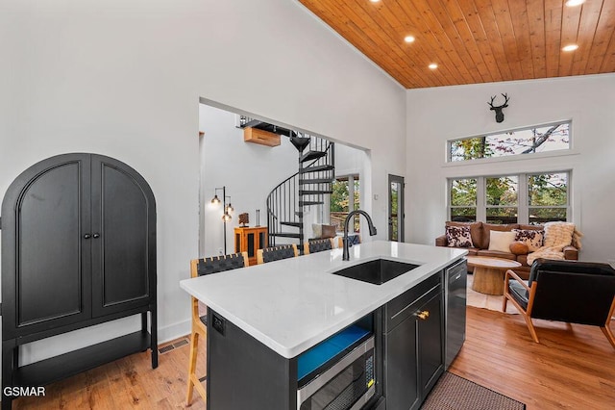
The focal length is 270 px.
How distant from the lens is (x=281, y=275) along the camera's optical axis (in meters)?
1.65

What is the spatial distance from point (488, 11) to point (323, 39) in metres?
2.29

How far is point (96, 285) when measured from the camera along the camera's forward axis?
6.45ft

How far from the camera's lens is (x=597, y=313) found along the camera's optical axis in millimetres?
2490

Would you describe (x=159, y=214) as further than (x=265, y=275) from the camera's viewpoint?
Yes

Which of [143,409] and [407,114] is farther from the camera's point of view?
[407,114]

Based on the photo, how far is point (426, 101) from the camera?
265 inches

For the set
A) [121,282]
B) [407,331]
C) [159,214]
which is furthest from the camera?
[159,214]

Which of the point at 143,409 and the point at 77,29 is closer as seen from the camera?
the point at 143,409

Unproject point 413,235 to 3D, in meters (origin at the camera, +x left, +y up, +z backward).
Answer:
(-2.74, -0.78, -6.95)

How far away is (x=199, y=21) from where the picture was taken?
2.90 m

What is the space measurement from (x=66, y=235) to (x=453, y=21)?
4998mm

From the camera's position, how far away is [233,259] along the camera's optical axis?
6.51ft

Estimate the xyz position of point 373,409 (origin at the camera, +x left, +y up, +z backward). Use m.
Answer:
(-0.30, -0.93, -1.22)

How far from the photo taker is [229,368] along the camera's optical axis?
3.85 feet

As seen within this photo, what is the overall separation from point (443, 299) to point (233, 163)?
5.08 meters

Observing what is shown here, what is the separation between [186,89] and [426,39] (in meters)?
3.74

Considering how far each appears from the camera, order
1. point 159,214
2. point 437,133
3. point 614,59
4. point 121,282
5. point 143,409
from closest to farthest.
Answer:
1. point 143,409
2. point 121,282
3. point 159,214
4. point 614,59
5. point 437,133

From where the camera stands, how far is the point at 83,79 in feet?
7.28

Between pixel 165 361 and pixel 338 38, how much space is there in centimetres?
518

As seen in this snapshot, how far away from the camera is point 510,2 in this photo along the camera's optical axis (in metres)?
3.29

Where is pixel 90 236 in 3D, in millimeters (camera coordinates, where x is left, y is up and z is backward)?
(1577, -227, -1958)

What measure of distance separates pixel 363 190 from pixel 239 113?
334cm
